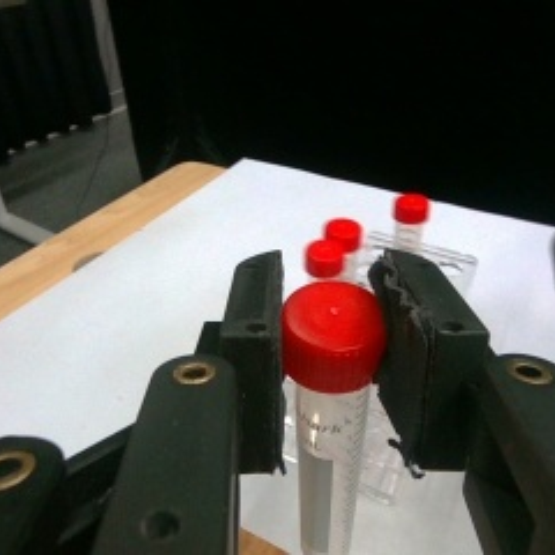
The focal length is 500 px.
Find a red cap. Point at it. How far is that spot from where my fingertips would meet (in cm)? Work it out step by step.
Where the fingertips would meet: at (327, 311), depth ≈ 11.4 cm
Red cap: at (334, 331), depth ≈ 8.5 cm
Ahead = object depth − fingertip depth = 8.5 − 11.4 = -2.9 cm
Right of the fingertips ≈ -0.1 cm
Down from the fingertips ≈ 0.2 cm
Total distance = √(ahead² + right² + down²) = √((-2.9)² + (-0.1)² + 0.2²) = 2.9 cm
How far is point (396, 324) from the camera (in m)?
0.09
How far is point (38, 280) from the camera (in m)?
0.48
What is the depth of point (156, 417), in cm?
6.1
